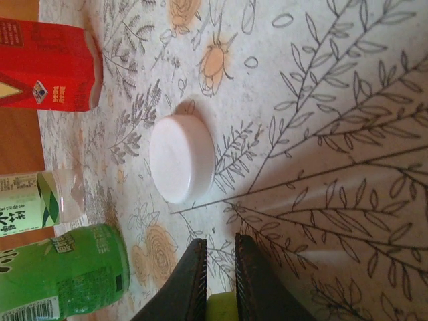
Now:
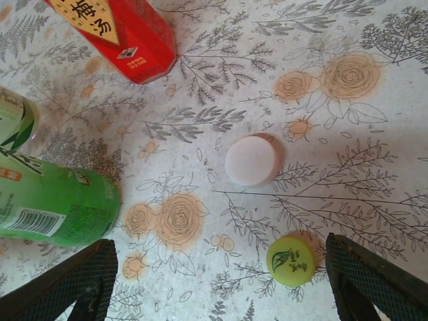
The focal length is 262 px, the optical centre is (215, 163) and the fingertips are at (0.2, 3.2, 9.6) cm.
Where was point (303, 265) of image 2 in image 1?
out of view
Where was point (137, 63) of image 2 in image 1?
[60, 94]
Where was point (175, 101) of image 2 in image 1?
[116, 110]
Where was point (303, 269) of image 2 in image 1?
out of view
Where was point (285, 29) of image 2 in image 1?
out of view
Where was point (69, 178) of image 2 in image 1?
[47, 255]
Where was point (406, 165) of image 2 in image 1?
out of view
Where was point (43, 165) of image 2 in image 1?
[16, 256]
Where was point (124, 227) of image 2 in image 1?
[135, 274]
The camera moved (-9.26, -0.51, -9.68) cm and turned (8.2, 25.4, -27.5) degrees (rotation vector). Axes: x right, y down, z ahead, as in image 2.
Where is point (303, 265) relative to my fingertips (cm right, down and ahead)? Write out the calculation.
Match in image 1: out of view, so can't triangulate
Depth ≈ 15.7 cm
Right of the camera ≈ 5.4 cm
Down from the camera ≈ 6.2 cm
Offset = (right, down, depth) - fingertips = (5.4, 6.2, 15.7) - (0.2, 3.2, 9.6) = (5.2, 3.0, 6.1) cm
Is that point where the fingertips would close? no
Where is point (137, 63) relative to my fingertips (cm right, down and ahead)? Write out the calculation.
Match in image 1: (60, 94)
Lens distortion: small
With the camera's turn undone = (60, 94) rotated by (-8.2, -25.4, 27.5) degrees = (-72, -9)
Parallax in x = -72 - 137 = -209 px
Pixels from centre = -72 - 215 = -287 px
Depth = (focal length · move right - pixels from centre · move ahead) / parallax = (262 · (-9.26) - (-287) · (-9.68)) / (-209) = (-2426.12 - 2778.16) / (-209) = -5204.28 / (-209) = 24.9 cm
Right of the camera = (x - centre x) · depth / focal length = (137 - 215) · 24.9 / 262 = -7.4 cm
Down from the camera = (y - centre y) · depth / focal length = (63 - 163) · 24.9 / 262 = -9.5 cm
Offset = (right, down, depth) - fingertips = (-7.4, -9.5, 24.9) - (0.2, 3.2, 9.6) = (-7.6, -12.7, 15.3) cm
Is that point where the fingertips would close? no
